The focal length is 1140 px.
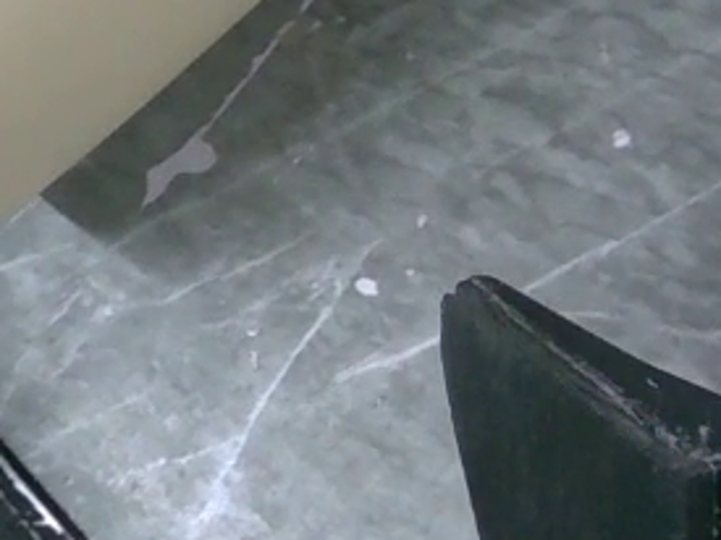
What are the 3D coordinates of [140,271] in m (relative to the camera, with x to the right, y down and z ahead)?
(-0.082, 0.001, 0.416)

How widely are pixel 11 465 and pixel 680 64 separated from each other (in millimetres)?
272

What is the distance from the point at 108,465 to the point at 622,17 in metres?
0.234

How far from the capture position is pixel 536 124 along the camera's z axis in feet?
1.276

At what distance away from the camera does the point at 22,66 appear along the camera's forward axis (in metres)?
0.278

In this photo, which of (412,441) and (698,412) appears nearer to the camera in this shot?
(698,412)

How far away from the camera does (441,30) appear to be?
0.400 meters

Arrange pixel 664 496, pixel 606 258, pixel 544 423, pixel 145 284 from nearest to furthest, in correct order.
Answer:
pixel 664 496 → pixel 544 423 → pixel 606 258 → pixel 145 284

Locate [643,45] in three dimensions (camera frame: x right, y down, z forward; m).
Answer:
(0.090, -0.073, 0.384)

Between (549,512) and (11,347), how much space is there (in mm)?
342

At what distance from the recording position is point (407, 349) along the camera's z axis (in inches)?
15.35

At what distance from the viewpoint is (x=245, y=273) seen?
0.406 m

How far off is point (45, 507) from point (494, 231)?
0.617 feet

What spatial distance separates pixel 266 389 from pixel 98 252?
8.3 cm

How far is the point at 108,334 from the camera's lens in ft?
1.362

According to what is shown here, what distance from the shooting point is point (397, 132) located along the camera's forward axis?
400mm

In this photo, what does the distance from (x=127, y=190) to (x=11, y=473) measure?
0.373ft

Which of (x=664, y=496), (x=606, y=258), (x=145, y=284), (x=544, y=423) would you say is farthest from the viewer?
(x=145, y=284)

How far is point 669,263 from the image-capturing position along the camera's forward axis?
375 mm

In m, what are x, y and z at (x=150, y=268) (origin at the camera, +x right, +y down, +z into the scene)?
(-0.078, 0.000, 0.415)

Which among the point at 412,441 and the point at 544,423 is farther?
the point at 412,441

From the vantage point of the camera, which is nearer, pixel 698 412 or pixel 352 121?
pixel 698 412

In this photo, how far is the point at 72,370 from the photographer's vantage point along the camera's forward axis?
41.7 cm
